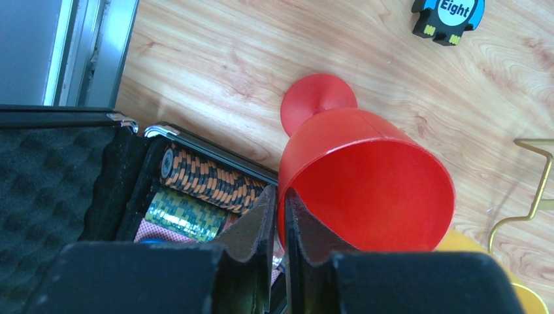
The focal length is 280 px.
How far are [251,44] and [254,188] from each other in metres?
0.132

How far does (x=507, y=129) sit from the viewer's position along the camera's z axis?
0.969ft

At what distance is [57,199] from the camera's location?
22.6 cm

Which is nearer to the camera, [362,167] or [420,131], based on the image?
[362,167]

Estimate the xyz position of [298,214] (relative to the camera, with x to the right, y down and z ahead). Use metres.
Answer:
(0.006, 0.020, 0.105)

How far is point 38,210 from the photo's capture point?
0.712ft

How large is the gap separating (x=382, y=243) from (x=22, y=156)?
9.02 inches

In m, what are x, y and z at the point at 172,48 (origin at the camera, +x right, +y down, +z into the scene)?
(-0.100, -0.100, 0.254)

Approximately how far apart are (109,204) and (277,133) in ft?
0.564

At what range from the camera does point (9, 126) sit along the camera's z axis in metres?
0.162

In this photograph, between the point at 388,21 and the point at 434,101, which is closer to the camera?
the point at 388,21

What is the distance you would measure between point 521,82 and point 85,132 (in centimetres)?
39.6

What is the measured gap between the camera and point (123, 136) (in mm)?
236

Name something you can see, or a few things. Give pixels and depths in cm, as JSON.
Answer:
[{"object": "red goblet", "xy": [372, 183], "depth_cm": 15.9}]

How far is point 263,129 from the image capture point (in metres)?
0.284

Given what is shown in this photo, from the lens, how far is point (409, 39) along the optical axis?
0.852ft

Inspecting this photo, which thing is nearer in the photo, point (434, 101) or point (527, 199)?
point (434, 101)

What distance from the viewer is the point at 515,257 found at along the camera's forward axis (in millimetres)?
357
